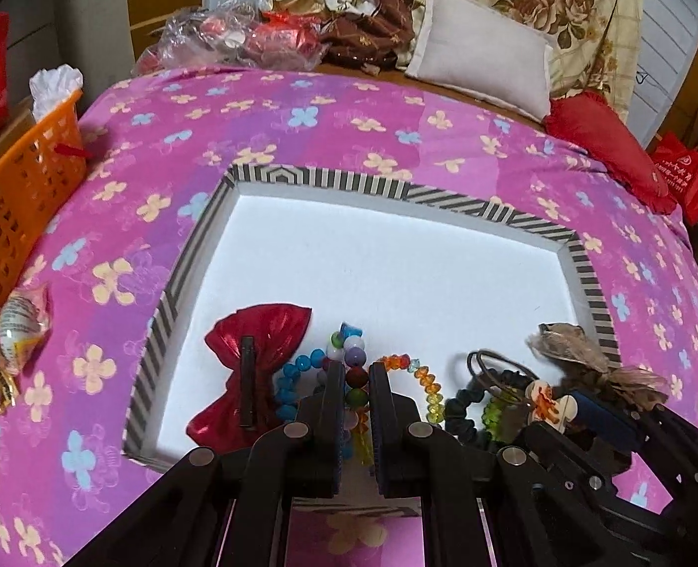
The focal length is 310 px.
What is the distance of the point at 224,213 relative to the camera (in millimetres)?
228

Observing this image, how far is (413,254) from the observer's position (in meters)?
0.238

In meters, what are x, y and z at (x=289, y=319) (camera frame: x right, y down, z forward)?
(-0.036, 0.022, 0.183)

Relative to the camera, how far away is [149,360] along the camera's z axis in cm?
14.0

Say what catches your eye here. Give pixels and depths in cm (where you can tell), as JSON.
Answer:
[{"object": "white pillow", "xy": [481, 65], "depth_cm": 56.4}, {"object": "orange basket", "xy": [15, 183]}, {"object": "red cushion", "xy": [605, 143]}, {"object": "multicoloured bead bracelet", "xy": [353, 352]}, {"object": "blue bead bracelet", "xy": [290, 377]}, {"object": "orange bead bracelet", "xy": [419, 371]}]

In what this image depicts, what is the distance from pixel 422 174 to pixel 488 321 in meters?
0.159

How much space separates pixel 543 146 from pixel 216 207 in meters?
0.513

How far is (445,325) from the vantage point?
0.207m

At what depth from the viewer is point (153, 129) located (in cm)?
32.5

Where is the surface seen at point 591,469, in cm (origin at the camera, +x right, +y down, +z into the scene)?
(10.4, 7.8, 8.1)

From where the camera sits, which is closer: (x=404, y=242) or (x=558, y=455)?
(x=558, y=455)

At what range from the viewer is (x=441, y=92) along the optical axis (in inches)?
23.33

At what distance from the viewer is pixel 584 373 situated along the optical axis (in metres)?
0.166

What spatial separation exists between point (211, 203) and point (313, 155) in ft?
0.474

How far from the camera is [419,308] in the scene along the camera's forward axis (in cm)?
21.3

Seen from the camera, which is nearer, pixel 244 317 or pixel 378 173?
pixel 244 317

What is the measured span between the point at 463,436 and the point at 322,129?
0.352 meters
